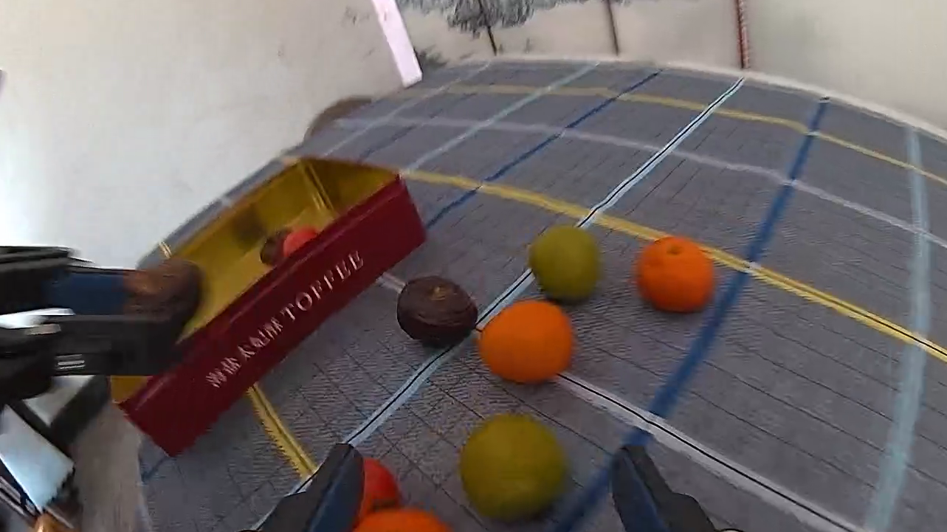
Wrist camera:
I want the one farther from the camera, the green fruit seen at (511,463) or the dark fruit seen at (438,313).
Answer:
dark fruit
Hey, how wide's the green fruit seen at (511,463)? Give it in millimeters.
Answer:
35
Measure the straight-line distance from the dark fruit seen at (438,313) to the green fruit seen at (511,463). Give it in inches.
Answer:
3.7
